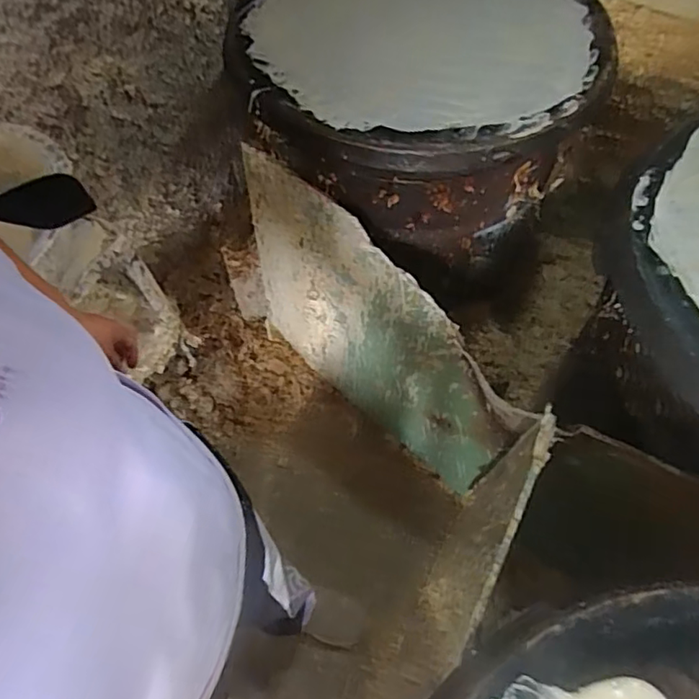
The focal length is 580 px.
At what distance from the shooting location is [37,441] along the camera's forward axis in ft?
0.766

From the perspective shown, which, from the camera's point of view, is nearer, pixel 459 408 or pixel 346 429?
pixel 459 408

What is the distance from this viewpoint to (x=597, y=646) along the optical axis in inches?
18.67

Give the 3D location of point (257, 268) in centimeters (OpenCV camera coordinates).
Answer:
(-19.9, -17.9, 127.2)

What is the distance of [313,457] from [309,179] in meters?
0.670

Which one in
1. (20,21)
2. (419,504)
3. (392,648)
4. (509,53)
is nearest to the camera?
(20,21)

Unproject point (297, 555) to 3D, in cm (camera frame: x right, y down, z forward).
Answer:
(-10.4, 42.2, 120.8)

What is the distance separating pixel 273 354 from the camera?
139.4 cm

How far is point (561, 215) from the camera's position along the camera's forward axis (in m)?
1.380

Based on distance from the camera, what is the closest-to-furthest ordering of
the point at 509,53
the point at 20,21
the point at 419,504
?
the point at 20,21 < the point at 509,53 < the point at 419,504

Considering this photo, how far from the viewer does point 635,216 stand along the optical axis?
2.316 ft

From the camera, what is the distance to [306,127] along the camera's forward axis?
809 millimetres

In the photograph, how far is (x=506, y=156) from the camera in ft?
2.690

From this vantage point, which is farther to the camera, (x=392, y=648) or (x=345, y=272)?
(x=392, y=648)

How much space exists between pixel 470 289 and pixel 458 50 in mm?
584

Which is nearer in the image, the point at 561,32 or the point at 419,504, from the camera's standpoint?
the point at 561,32

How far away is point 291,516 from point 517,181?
823 mm

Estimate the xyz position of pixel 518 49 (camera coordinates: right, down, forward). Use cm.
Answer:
(28.9, -51.3, 95.8)

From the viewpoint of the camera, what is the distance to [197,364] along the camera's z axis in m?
1.344

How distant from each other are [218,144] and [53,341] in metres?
1.217

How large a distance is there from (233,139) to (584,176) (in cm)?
82.6

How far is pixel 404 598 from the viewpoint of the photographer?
1.156 meters

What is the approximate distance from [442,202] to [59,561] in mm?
777
